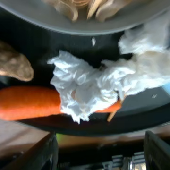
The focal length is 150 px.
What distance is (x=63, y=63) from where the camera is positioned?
15.2 cm

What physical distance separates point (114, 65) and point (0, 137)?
0.656 ft

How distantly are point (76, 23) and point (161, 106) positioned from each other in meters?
0.173

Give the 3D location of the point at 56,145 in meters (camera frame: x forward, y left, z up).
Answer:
(0.096, 0.017, -0.037)

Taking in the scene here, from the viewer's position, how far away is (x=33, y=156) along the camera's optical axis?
0.218 feet

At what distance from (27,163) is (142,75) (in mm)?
109

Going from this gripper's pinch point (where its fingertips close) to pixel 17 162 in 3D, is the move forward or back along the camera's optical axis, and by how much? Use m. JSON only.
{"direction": "back", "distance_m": 0.031}

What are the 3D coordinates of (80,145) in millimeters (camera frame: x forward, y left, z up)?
(271, 7, -106)

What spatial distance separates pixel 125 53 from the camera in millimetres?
146

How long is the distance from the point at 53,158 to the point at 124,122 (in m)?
0.154

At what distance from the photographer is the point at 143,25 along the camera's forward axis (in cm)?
13.2

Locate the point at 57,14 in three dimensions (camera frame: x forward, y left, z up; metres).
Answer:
(0.120, 0.021, 0.054)

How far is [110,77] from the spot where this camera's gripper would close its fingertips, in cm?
6.6

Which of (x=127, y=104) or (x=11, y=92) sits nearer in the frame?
(x=11, y=92)

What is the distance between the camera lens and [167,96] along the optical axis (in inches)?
8.00

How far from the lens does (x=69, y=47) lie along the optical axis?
14.9cm

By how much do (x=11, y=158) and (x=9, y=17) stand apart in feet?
0.796

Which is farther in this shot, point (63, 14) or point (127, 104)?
point (127, 104)

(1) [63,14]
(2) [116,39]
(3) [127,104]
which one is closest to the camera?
(1) [63,14]

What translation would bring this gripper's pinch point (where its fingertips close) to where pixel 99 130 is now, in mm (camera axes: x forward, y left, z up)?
(120, -10, -30)

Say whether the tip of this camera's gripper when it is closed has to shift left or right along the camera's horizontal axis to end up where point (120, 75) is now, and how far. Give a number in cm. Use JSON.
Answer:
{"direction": "right", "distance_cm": 2.4}

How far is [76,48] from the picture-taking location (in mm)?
150

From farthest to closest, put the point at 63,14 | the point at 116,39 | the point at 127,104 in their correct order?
the point at 127,104 > the point at 116,39 > the point at 63,14

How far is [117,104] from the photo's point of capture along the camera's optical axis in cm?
17.9

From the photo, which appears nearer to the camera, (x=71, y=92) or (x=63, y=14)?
(x=63, y=14)

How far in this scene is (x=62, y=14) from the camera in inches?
4.74

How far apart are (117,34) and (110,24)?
2.3cm
